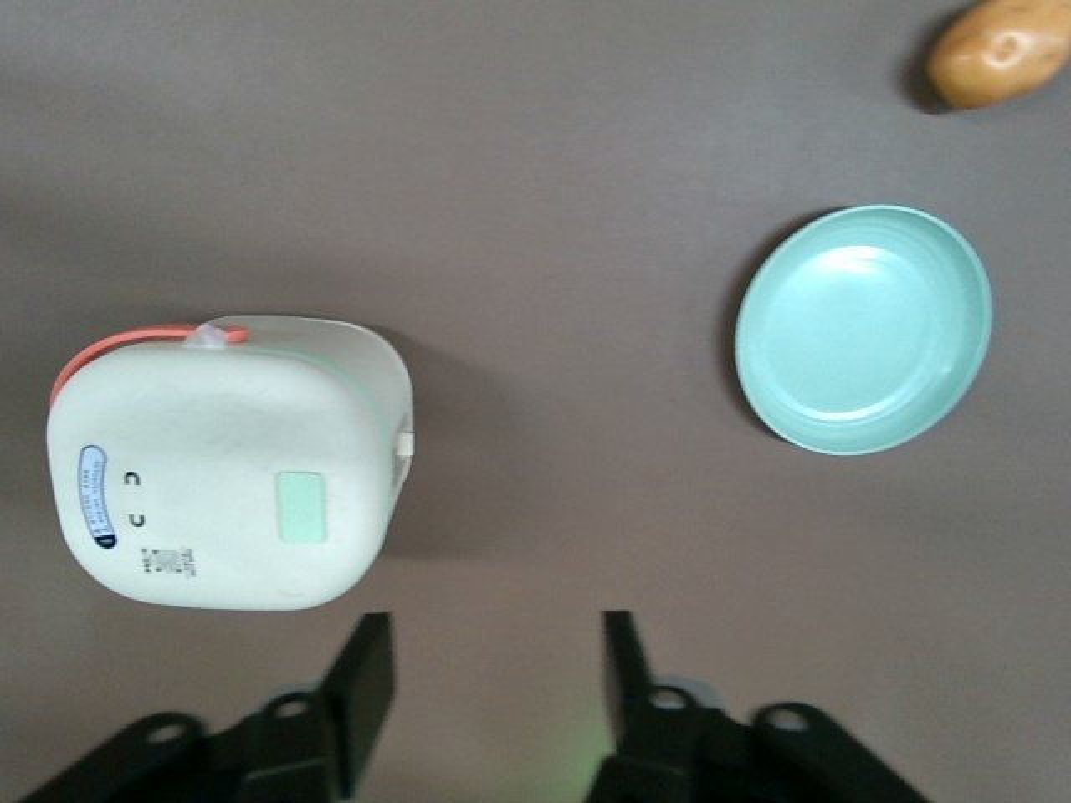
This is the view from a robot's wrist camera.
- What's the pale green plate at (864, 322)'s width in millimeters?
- 200 millimetres.
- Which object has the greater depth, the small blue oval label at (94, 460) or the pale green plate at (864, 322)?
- The pale green plate.
